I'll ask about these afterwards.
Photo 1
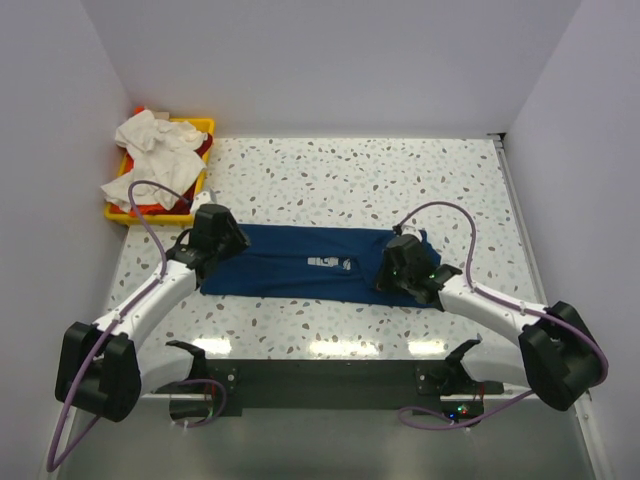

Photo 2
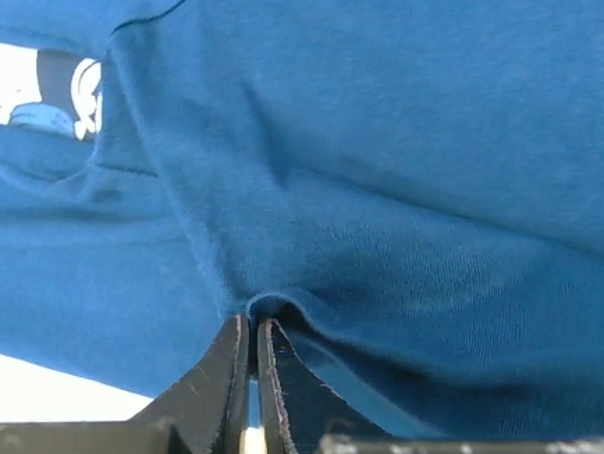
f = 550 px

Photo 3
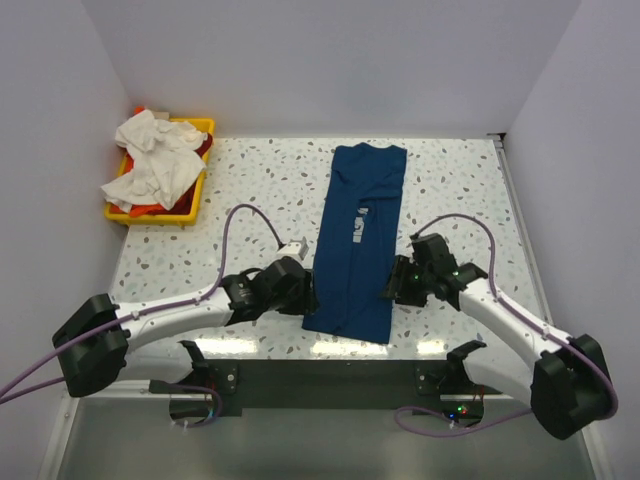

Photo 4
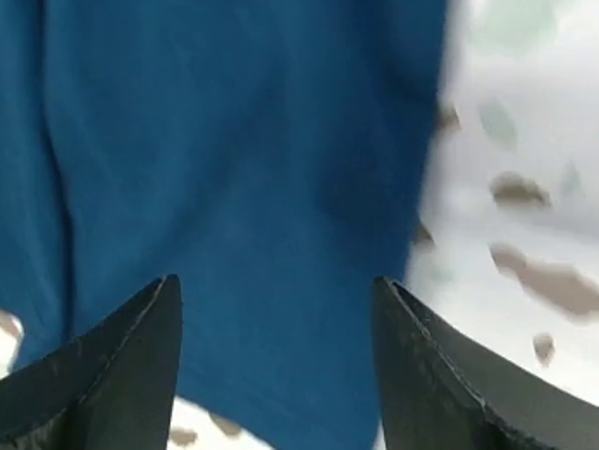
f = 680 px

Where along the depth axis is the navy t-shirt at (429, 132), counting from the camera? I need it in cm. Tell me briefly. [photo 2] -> The camera is 14.8 cm from the navy t-shirt at (429, 132).
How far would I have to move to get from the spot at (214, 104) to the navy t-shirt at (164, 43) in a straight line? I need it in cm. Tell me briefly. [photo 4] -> 2.1 cm or so.
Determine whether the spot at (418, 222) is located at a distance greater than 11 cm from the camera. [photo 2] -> yes
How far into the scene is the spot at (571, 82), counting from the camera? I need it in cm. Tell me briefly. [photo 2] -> I'd say 13.7 cm.
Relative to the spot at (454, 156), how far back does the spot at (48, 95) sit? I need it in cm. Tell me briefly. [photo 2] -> 4.0 cm.
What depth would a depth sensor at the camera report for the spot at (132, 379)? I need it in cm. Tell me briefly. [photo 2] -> It's 19.8 cm away.
